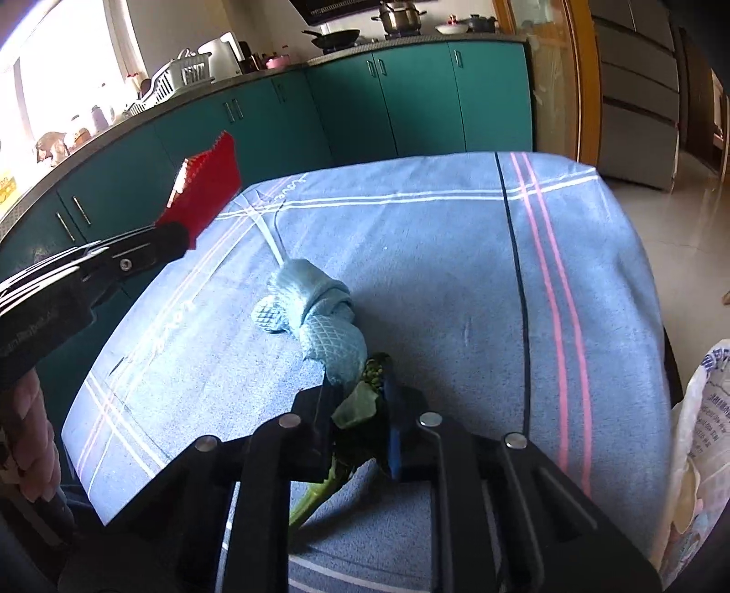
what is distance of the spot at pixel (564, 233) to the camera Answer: Approximately 7 inches.
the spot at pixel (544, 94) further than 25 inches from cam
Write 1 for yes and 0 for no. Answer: 1
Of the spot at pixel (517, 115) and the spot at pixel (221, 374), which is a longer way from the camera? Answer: The spot at pixel (517, 115).
